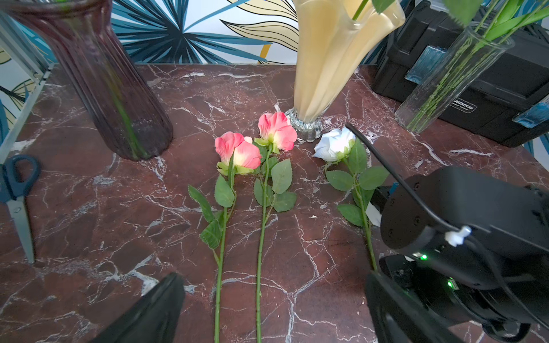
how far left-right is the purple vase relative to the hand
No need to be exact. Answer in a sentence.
My estimate is 0.21 meters to the left.
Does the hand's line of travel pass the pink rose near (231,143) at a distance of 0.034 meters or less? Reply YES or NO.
NO
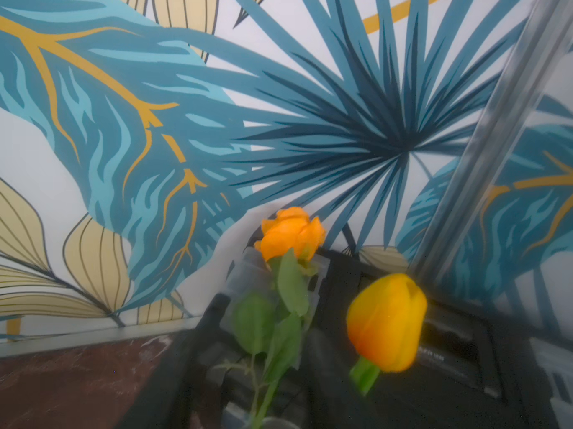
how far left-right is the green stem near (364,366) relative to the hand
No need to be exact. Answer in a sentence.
My estimate is 0.06 meters to the right.
